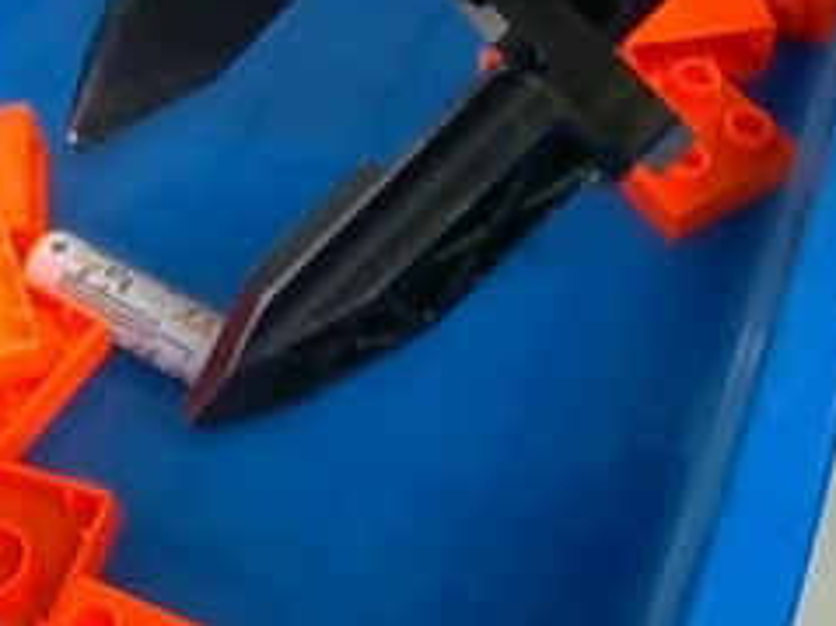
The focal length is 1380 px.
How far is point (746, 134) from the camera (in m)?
0.25
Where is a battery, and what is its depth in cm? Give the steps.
Pixel: (127, 306)
Edge pixels: (25, 257), (215, 355)
Size in pixels = sqrt((215 - 25)^2 + (355 - 257)^2) = 214 px
True size ≈ 3.7 cm
Depth = focal length * true size / size in pixels = 1380 * 3.7 / 214 = 23.9 cm
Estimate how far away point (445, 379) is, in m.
0.23
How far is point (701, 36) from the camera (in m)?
0.26
